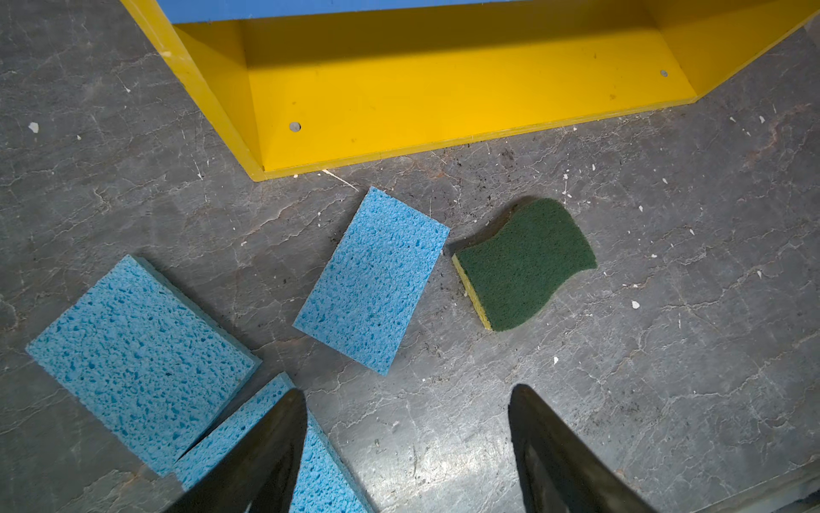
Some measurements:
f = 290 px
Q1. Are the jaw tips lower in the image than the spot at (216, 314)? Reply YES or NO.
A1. YES

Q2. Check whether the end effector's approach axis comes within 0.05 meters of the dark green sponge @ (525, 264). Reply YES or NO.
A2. NO

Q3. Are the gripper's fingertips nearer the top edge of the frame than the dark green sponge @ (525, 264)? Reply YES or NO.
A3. NO

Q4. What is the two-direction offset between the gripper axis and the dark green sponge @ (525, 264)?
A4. right by 9.5 centimeters, down by 3.1 centimeters

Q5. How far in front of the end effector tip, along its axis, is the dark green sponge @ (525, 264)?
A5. 14.0 centimeters

